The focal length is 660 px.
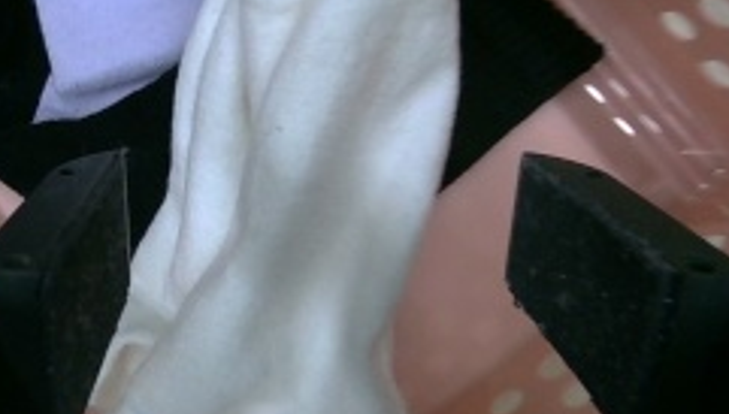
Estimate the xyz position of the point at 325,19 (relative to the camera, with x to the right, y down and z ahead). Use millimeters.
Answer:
(-8, -37, 126)

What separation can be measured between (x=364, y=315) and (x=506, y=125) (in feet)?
0.226

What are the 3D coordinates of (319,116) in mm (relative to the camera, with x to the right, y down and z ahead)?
(-9, -18, 129)

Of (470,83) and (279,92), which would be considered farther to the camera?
(470,83)

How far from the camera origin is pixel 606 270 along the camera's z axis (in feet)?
0.281

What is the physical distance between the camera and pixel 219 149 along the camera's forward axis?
0.480ft

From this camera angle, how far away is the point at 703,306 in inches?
2.96

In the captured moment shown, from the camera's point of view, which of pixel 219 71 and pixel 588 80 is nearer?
pixel 219 71

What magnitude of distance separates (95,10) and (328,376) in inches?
4.32

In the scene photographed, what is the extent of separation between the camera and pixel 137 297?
0.536 ft

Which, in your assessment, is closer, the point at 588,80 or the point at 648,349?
the point at 648,349

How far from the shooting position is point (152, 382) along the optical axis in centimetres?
14.2

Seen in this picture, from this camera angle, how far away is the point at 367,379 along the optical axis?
0.146 meters

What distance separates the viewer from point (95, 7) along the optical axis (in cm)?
16.3

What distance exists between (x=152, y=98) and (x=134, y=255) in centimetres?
4.2

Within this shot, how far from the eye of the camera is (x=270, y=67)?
13.3 centimetres

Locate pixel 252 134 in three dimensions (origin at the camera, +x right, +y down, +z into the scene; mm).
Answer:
(-23, -15, 134)

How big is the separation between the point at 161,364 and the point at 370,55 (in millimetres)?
79

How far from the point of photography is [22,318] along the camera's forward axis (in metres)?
0.065

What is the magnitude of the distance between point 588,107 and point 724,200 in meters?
0.039

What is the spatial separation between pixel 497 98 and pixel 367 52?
0.058 m

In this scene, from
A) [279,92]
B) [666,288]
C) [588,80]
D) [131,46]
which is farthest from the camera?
[588,80]

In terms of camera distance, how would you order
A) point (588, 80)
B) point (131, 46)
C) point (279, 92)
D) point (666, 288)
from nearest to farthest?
point (666, 288) < point (279, 92) < point (131, 46) < point (588, 80)
